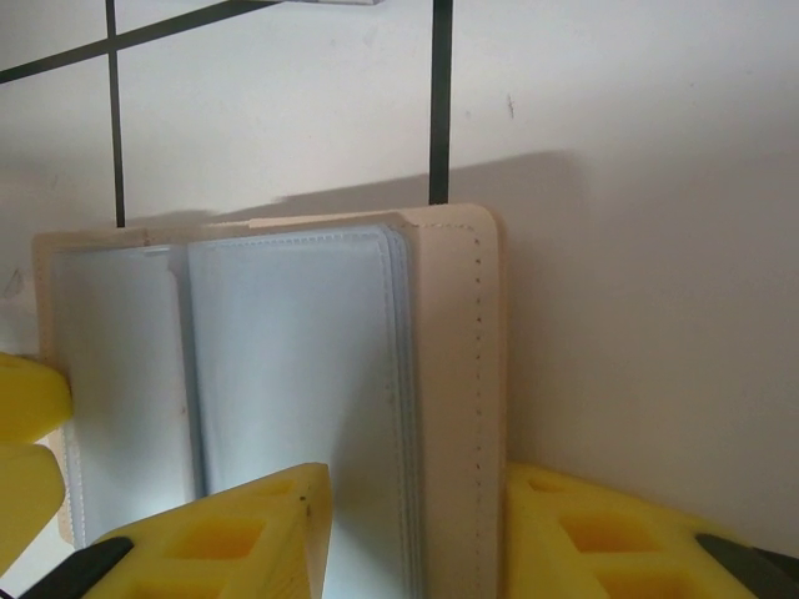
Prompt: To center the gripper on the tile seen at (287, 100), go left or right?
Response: Left.

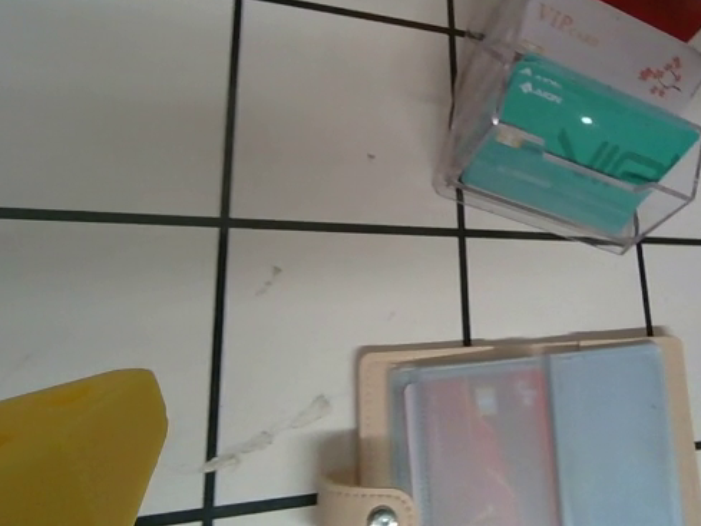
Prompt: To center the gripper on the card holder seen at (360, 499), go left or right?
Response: Left.

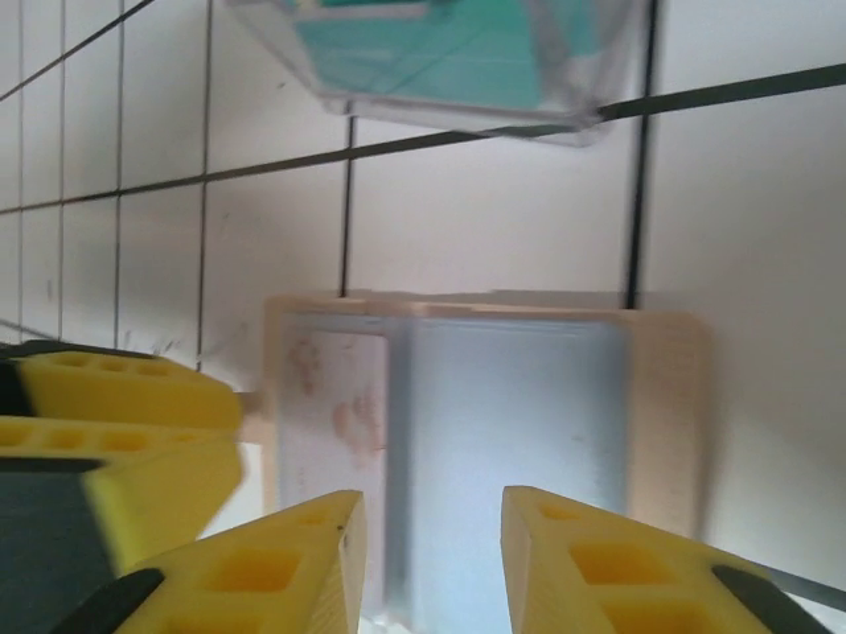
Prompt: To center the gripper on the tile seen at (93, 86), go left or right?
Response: Left.

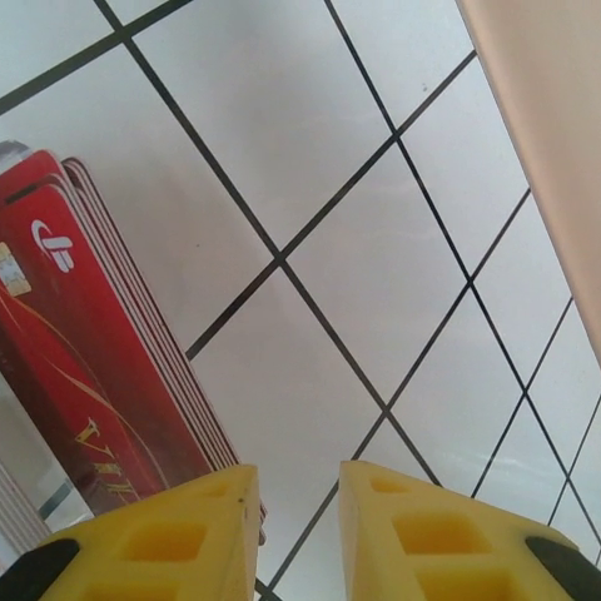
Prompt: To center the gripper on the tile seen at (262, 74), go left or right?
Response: Left.

